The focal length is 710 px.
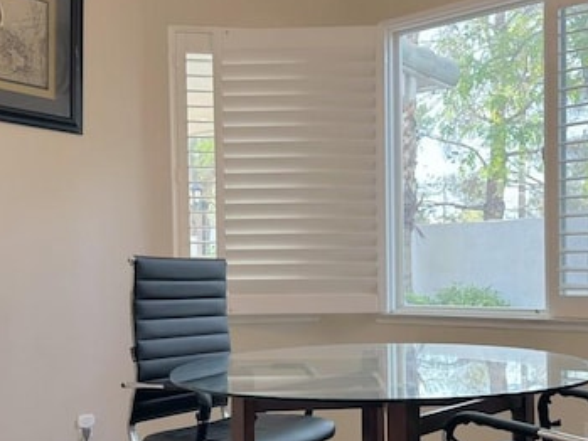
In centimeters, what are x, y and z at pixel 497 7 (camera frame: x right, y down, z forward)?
(93, -97, 325)

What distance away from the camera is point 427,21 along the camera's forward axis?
11.5 ft

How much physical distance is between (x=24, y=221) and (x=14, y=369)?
64cm

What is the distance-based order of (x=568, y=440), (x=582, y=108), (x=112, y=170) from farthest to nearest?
(x=112, y=170) → (x=582, y=108) → (x=568, y=440)

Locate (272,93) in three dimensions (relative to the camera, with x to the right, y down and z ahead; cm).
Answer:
(-10, -64, 370)

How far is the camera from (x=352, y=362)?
2220 mm

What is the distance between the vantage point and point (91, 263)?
11.4 feet

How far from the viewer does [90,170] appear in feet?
11.5

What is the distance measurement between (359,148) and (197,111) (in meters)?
0.84

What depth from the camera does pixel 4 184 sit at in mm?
3218

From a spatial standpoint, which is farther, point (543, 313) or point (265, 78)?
point (265, 78)

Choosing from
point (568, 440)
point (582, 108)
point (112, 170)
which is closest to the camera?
point (568, 440)

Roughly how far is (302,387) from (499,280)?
5.52 ft

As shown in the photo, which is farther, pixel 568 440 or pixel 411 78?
pixel 411 78

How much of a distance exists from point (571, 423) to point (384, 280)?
1.14 metres

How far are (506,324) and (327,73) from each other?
1550 mm

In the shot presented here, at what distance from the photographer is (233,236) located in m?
3.66

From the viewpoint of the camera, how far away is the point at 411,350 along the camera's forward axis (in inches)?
97.8

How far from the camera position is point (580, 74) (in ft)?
9.61

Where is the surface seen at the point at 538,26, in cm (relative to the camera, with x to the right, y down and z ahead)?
(109, -86, 314)

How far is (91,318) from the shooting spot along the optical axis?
137 inches

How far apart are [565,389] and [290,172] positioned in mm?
2189

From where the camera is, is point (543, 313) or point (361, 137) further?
point (361, 137)
